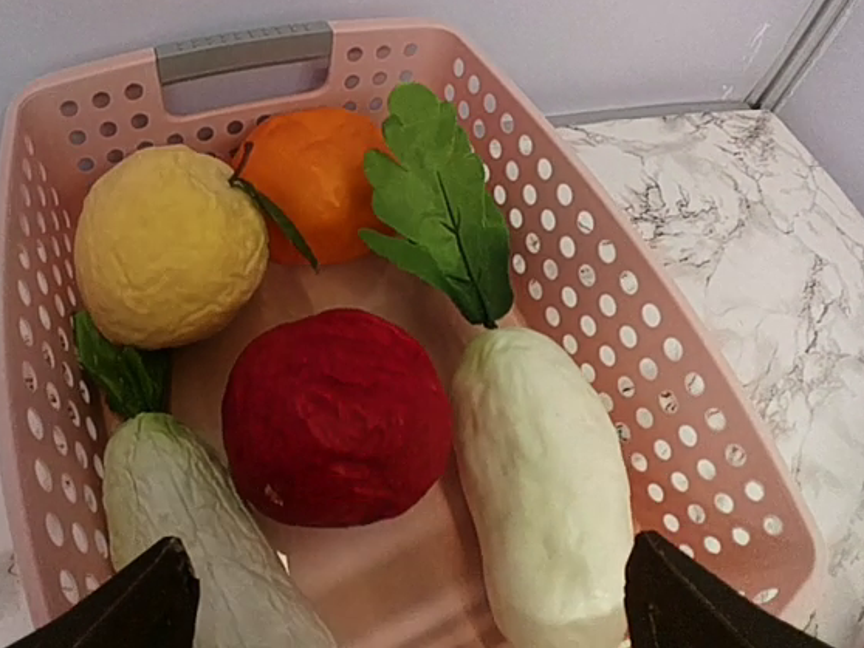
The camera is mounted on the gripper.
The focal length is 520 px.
Would shifting the gripper to the left, as the camera sees it, shrink its sideways misalignment with the yellow fruit located at column 166, row 243?

yes

Which way should I slide the picture under the crop box to centre the yellow fruit located at column 166, row 243, left or right?

right

To get the pink basket located at column 674, row 382 more centred, should the arm rotate the camera a bit left?

no

To find the pink basket located at column 674, row 382 in a copy of this photo rotated 180 degrees, should you look on the left or right?

left

